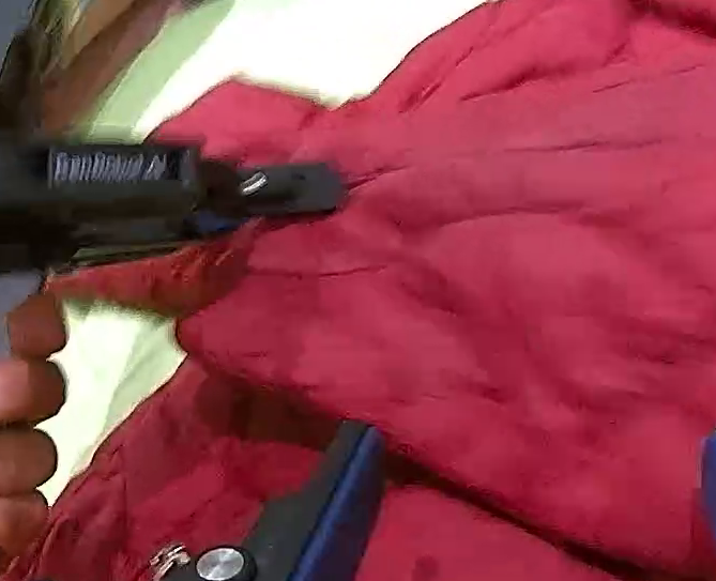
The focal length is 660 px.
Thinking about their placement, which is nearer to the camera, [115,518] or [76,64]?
[115,518]

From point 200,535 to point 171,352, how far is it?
5.94 inches

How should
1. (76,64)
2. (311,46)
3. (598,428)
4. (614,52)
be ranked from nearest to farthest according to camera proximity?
(598,428)
(614,52)
(311,46)
(76,64)

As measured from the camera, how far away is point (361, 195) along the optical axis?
0.23m

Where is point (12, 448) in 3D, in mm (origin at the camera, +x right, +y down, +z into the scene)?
(-116, 51, 191)

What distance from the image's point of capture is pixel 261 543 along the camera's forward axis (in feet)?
0.29

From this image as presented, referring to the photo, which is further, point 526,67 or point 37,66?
point 526,67

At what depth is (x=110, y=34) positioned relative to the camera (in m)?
0.71

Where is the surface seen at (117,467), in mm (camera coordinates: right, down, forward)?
(-110, 77, 273)

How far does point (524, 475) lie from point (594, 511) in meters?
0.02

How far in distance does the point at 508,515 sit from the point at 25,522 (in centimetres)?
15.4

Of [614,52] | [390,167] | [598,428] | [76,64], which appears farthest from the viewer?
[76,64]

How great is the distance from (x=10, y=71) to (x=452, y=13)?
29.9 centimetres

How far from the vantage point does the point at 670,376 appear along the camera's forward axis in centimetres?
14.2

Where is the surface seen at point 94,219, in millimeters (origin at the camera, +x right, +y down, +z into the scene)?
(-80, -20, 185)

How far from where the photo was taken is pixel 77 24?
617 mm

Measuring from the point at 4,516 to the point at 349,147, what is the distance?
0.19 meters

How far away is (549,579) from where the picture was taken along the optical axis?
15.5 cm

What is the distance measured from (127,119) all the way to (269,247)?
1.526 feet

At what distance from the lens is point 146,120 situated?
0.60 m

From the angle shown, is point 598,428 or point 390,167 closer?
point 598,428

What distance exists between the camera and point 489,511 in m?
0.17

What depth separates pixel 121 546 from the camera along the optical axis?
0.803 ft
